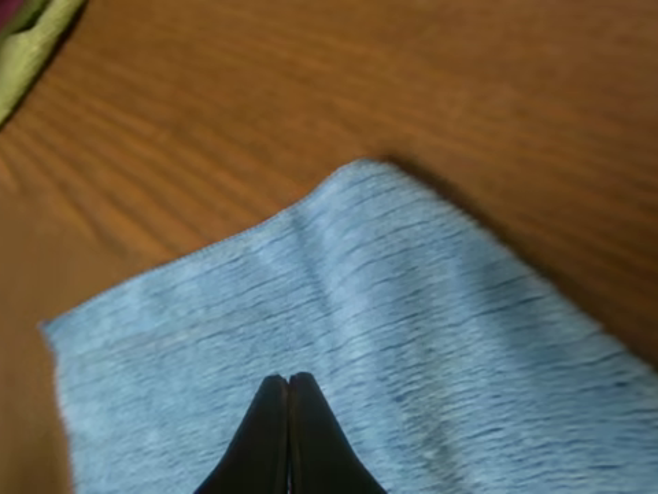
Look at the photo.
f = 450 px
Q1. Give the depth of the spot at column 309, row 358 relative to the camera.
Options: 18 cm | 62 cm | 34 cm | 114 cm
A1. 18 cm

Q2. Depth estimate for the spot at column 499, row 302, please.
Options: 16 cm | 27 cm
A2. 16 cm

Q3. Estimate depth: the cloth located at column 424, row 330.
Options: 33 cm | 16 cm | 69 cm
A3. 16 cm

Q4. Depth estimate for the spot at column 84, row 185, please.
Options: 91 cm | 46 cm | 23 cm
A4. 23 cm

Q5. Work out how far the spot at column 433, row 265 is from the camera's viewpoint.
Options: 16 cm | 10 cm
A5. 16 cm

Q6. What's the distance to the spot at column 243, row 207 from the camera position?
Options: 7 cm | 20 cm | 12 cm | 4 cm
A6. 20 cm

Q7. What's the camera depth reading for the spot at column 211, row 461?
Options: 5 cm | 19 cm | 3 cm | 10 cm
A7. 19 cm

